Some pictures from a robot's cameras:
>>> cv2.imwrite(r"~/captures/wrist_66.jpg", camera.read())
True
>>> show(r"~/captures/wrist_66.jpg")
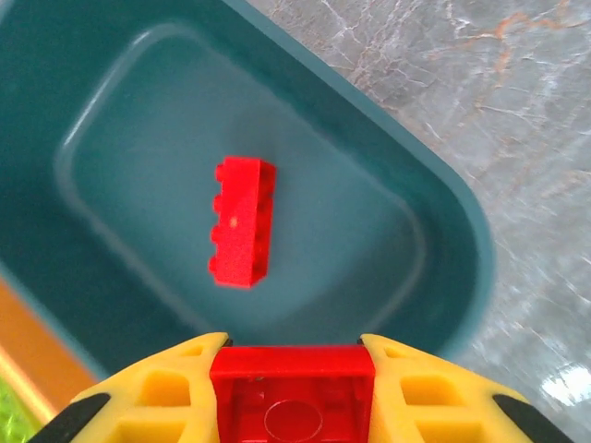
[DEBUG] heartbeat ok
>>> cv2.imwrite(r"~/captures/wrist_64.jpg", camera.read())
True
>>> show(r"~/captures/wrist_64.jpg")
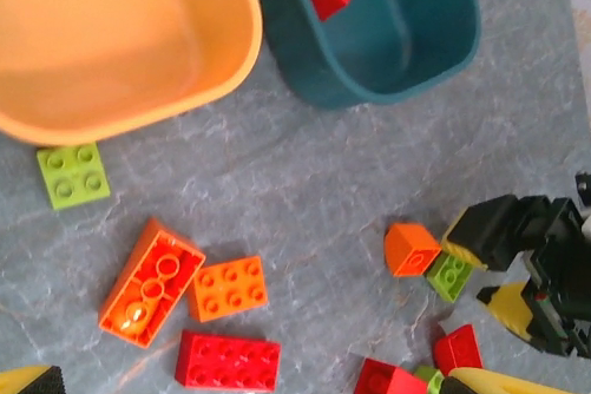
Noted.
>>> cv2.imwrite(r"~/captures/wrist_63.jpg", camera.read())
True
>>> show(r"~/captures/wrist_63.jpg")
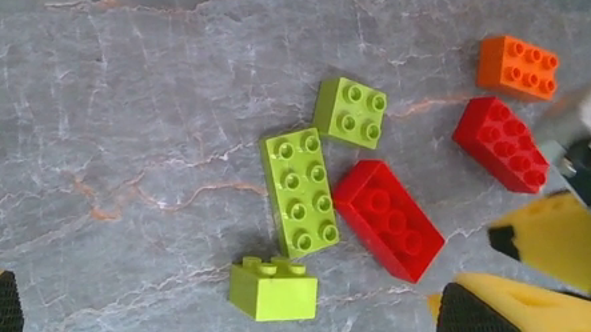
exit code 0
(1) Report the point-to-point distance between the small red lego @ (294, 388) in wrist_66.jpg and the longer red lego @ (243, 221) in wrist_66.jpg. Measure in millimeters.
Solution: 116
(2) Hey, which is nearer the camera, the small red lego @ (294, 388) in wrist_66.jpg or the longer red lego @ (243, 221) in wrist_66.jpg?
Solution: small red lego
